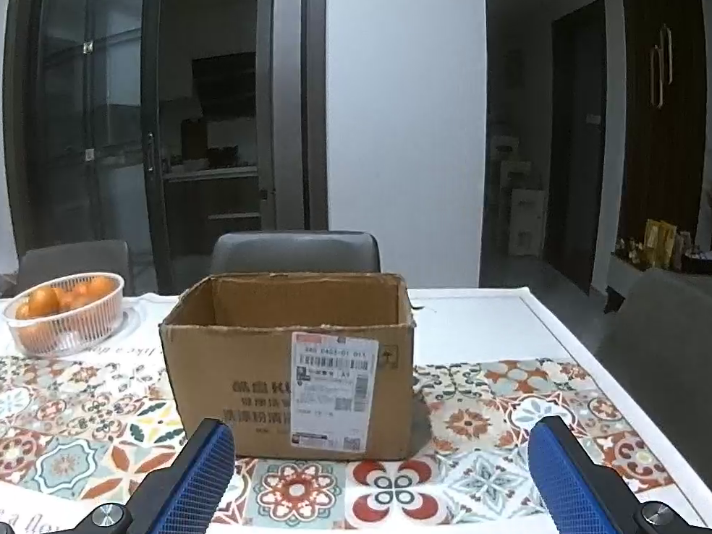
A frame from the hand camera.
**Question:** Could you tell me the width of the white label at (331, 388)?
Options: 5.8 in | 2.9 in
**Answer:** 2.9 in

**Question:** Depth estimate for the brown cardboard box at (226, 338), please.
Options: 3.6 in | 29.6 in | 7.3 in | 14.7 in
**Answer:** 14.7 in

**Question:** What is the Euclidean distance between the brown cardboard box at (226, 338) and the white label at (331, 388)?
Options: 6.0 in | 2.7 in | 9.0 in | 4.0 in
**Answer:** 4.0 in

